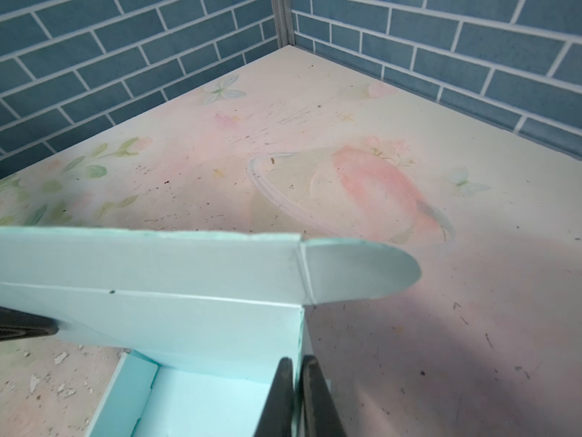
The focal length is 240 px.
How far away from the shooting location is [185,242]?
69mm

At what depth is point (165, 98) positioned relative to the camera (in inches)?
23.47

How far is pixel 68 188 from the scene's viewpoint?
40.2 cm

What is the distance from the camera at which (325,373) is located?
0.637ft

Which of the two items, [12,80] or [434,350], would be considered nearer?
[434,350]

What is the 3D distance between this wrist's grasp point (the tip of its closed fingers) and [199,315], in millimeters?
45

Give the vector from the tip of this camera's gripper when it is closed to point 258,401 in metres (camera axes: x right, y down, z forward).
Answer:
(-0.026, 0.079, 0.094)

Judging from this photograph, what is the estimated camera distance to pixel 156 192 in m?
0.363

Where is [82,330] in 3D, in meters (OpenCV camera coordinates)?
(-0.128, 0.064, 0.149)

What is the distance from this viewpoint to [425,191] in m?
0.292

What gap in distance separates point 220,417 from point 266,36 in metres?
0.748

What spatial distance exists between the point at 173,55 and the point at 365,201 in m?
0.542

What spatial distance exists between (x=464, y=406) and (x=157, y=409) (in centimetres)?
23.4

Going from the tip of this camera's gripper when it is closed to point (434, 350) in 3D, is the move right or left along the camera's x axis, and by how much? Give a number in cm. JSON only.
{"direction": "right", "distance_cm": 11.5}

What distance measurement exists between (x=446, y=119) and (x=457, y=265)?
0.762 ft

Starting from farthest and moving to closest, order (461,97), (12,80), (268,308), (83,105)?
(83,105), (12,80), (461,97), (268,308)

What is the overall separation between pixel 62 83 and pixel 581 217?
801mm

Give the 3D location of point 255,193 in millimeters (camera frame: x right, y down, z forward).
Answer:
(-47, -30, 331)

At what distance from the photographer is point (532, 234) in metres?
0.240

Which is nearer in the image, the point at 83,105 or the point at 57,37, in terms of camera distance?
the point at 57,37

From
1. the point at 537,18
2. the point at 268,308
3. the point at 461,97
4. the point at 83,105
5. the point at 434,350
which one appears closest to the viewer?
the point at 268,308

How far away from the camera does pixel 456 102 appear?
407mm

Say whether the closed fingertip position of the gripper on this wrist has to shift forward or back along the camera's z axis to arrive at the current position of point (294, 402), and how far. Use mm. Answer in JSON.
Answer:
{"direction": "back", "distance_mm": 19}

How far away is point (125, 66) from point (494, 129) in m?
0.670

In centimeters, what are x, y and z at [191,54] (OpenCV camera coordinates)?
(-22.7, -35.0, 58.1)

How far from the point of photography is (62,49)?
1.511 feet

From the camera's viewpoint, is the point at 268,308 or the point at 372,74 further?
the point at 372,74
